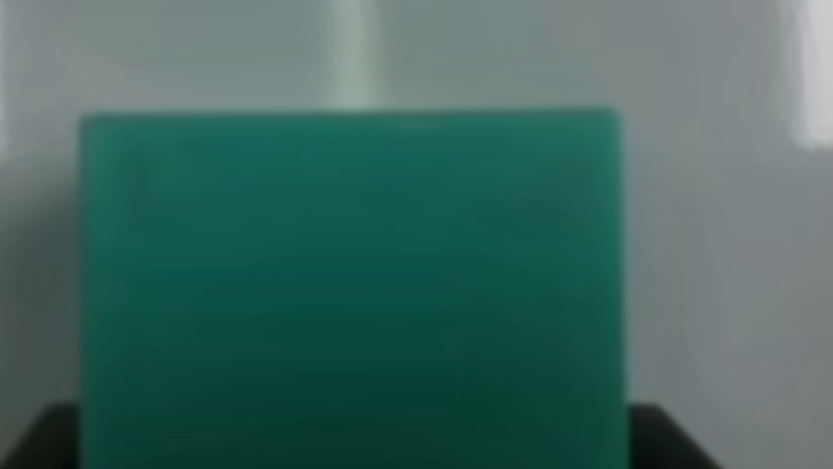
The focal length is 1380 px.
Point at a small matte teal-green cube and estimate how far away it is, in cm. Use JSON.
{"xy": [353, 383], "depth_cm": 11.5}
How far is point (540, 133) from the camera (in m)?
0.117
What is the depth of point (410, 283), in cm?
11.6
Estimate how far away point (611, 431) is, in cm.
11.5
